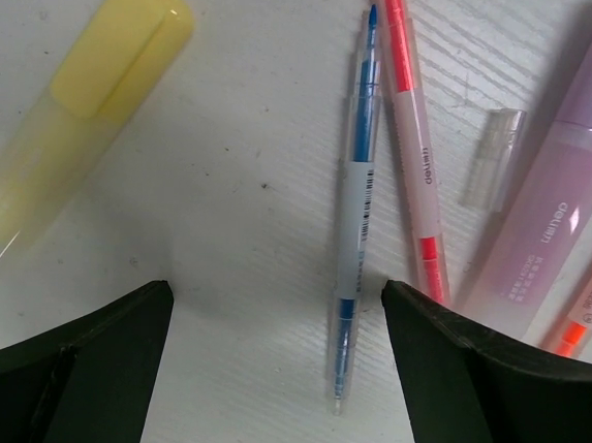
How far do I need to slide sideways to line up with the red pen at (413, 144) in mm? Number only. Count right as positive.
+46
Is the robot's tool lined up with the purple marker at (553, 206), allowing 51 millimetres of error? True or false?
false
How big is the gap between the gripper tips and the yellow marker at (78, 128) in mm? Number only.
83
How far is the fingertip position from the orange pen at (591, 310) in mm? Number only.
119
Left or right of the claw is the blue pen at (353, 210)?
right
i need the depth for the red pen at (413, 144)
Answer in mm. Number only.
133
